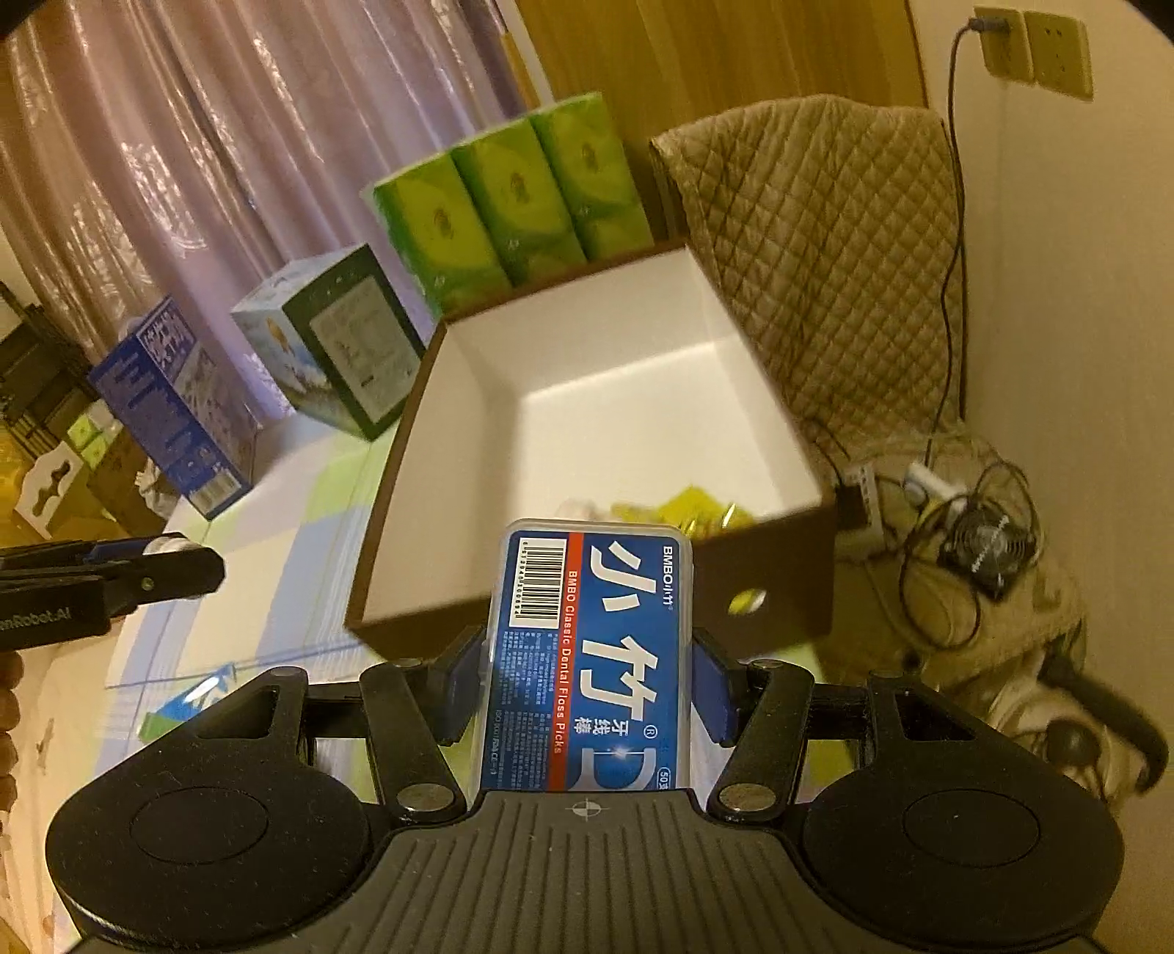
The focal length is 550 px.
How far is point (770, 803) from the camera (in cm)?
5.7
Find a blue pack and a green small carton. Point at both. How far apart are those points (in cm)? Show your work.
Blue pack: at (585, 693), depth ≈ 12.0 cm
Green small carton: at (580, 140), depth ≈ 46.1 cm
Difference in the image plane ≈ 41.0 cm
Depth difference = 46.1 - 12.0 = 34.1 cm
Straight-line distance = √(difference in the image plane² + depth difference²) = √(41.0² + 34.1²) = 53.3 cm
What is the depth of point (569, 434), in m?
0.505
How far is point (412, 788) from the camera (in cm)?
5.9
